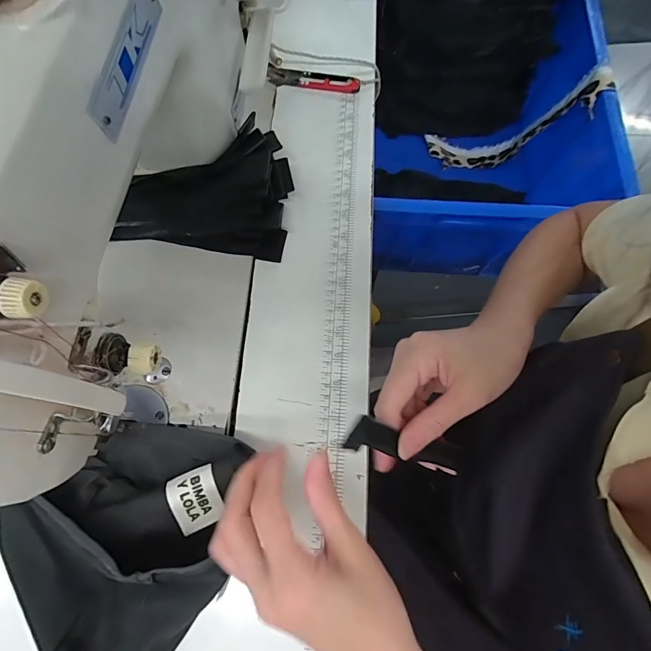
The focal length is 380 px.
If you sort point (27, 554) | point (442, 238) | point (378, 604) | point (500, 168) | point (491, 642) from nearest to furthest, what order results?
point (378, 604), point (27, 554), point (491, 642), point (442, 238), point (500, 168)

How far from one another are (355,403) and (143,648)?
8.75 inches

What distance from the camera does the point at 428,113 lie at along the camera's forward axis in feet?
2.325

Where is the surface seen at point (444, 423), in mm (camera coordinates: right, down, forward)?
(73, 60, 235)

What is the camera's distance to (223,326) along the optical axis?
1.153ft

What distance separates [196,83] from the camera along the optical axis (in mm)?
319

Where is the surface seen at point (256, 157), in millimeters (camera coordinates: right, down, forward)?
(-66, -161, 367)

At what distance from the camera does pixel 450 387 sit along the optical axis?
0.798 ft

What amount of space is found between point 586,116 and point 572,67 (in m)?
0.193

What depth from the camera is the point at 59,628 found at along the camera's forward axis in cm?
25.7

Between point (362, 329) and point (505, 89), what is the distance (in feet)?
1.963

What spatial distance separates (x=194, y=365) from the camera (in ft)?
1.113

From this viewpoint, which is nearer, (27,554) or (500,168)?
(27,554)

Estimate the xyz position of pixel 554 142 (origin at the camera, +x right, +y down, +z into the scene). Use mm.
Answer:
(345, -276, 577)

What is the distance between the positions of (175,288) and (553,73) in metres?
0.726

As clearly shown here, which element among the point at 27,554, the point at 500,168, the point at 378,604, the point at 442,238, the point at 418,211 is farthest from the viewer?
the point at 500,168

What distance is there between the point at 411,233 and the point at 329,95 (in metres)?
0.190

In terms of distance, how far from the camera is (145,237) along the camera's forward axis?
1.238 feet

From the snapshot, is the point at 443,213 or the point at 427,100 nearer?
the point at 443,213

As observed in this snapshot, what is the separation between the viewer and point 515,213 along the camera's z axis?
0.449 m

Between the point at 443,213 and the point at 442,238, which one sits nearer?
the point at 443,213

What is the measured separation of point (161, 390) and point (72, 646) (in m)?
0.176

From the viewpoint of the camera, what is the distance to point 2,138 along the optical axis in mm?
155
